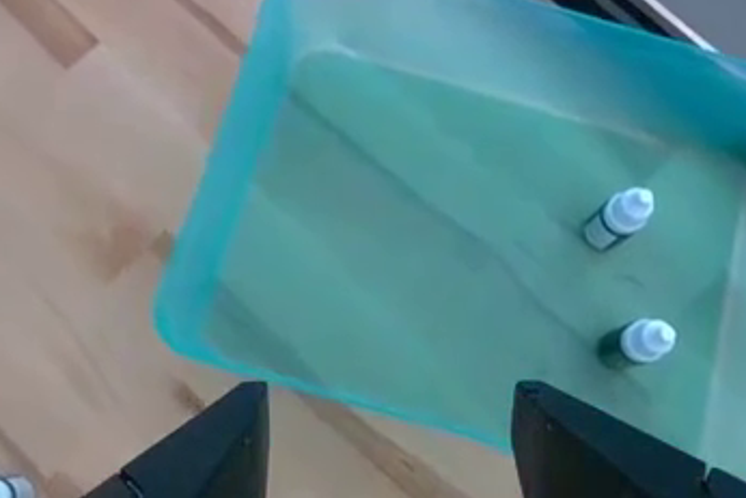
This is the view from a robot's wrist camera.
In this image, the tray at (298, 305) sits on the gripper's left.
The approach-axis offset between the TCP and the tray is 212 millimetres.
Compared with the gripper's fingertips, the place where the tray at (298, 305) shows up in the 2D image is higher.
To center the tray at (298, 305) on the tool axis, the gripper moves 30 millimetres to the left and 63 millimetres down.
